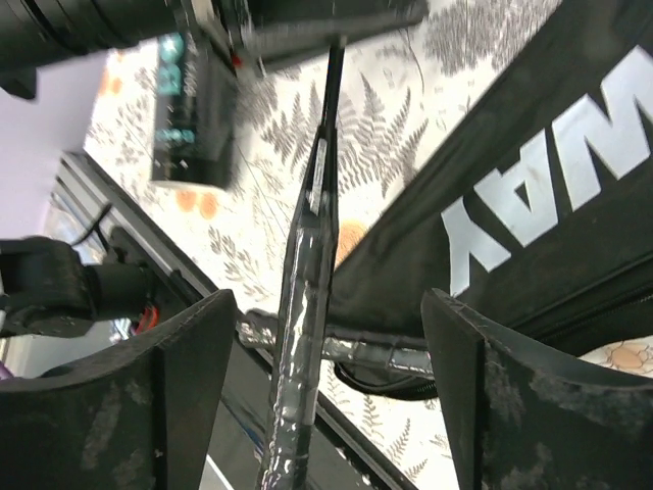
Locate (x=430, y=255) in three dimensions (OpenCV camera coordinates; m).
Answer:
(0.065, 0.004, 0.260)

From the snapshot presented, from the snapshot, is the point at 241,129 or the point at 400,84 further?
the point at 241,129

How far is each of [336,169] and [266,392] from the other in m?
0.243

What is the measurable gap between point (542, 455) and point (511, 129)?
0.211 meters

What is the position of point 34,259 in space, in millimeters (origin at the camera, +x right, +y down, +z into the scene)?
(-260, 9, 347)

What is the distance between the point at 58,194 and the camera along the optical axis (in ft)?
2.019

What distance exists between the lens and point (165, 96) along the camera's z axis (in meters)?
0.341

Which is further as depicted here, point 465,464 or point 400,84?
point 400,84

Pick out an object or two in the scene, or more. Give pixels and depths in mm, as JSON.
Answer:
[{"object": "long black CROSSWAY bag", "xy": [531, 205], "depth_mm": 229}]

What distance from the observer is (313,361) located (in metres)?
0.178

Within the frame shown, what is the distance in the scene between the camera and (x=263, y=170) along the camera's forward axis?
0.360 meters

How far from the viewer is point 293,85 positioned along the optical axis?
0.342 meters

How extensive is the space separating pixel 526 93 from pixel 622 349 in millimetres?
150

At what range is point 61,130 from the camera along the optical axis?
23.23 inches

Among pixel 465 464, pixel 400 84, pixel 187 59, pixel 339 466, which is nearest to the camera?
pixel 465 464

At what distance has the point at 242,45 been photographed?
154mm

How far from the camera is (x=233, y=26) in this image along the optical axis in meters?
0.152

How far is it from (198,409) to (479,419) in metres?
0.074
